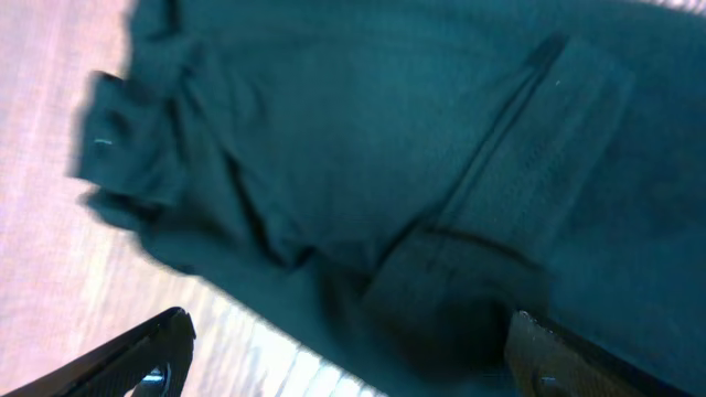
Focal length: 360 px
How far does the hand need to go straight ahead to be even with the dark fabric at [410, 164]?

About 7.4 centimeters.

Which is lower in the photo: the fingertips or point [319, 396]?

Point [319, 396].

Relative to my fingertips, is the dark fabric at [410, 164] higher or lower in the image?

Higher.

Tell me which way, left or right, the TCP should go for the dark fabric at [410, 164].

Right.

